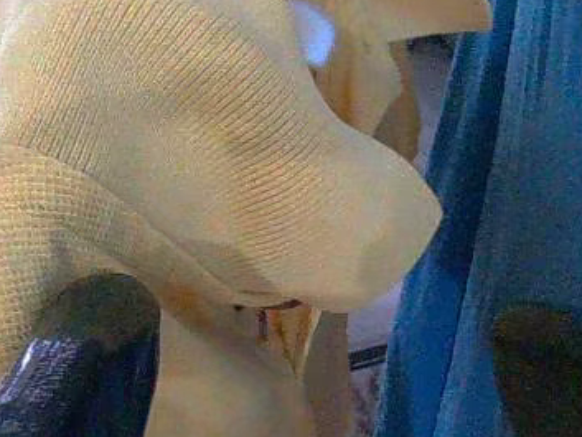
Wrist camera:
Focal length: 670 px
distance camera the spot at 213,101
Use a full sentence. From the viewpoint of this photo, the spot at 213,101 is 10.9 cm away.
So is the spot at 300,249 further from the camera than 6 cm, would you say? Yes.
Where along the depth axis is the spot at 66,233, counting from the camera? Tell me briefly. The spot at 66,233 is at a depth of 9.9 cm.
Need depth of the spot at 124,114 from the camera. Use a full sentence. As far as I can tell, the spot at 124,114 is 10.6 cm from the camera.
